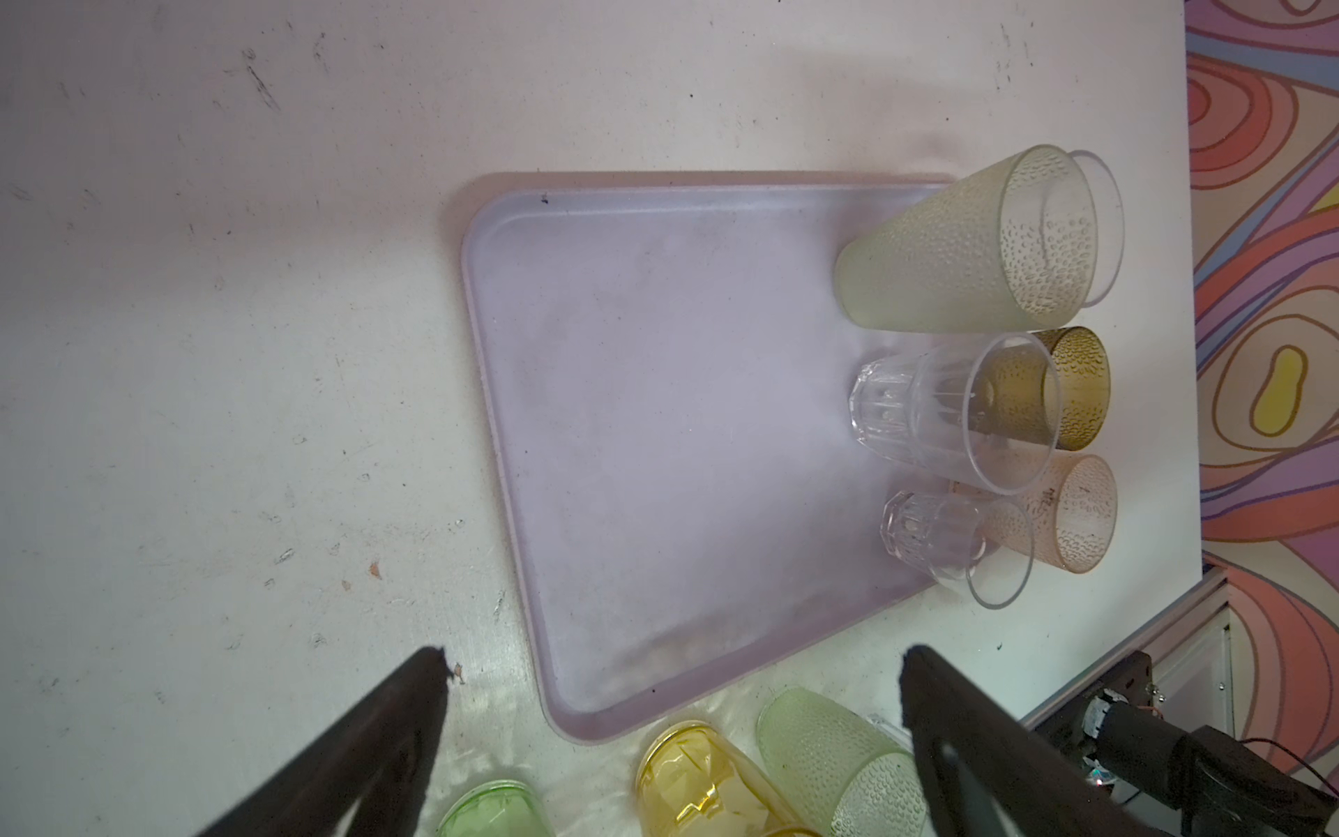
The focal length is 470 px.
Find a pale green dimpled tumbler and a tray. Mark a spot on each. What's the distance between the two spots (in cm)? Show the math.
Pale green dimpled tumbler: at (839, 768), depth ~ 24.6 cm
Tray: at (671, 350), depth ~ 26.7 cm
Offset across the image ~ 22.6 cm
Depth offset = 26.7 - 24.6 = 2.1 cm
Distance = sqrt(offset across the image**2 + depth offset**2) = sqrt(22.6**2 + 2.1**2) = 22.7 cm
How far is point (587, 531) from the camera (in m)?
0.253
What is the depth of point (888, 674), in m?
0.355
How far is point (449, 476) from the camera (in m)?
0.226
